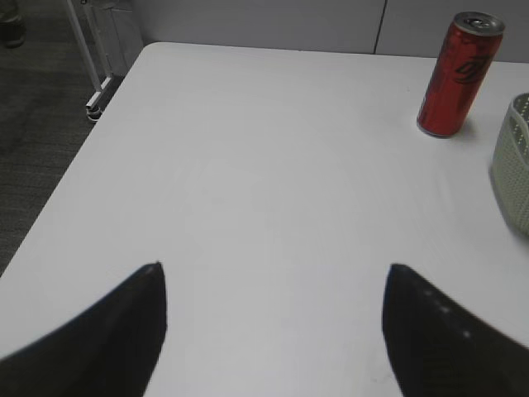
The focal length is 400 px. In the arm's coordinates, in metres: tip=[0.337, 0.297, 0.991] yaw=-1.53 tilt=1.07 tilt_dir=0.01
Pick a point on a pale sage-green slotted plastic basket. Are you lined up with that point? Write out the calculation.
Pale sage-green slotted plastic basket: pixel (513, 165)
Spot straight below the gripper: below the picture
Error right in the picture ~ 0.256 m
Error up in the picture ~ 0.234 m
Picture right, in the arm's axes = (cos(yaw), sin(yaw)) = (cos(-1.53), sin(-1.53)) = (0.041, -0.999)
Picture up, in the arm's axes = (-sin(yaw), cos(yaw)) = (0.999, 0.041)
Move = error right * picture right + error up * picture up = 0.256 * (0.041, -0.999) + 0.234 * (0.999, 0.041) = (0.244, -0.246) m
Target = tip + move = (0.337, 0.297) + (0.244, -0.246) = (0.581, 0.051) m
Length of the move = sqrt(0.244**2 + (-0.246)**2) = 0.346 m
Lined up (within 0.02 m)? 0.346 >= 0.02, so no
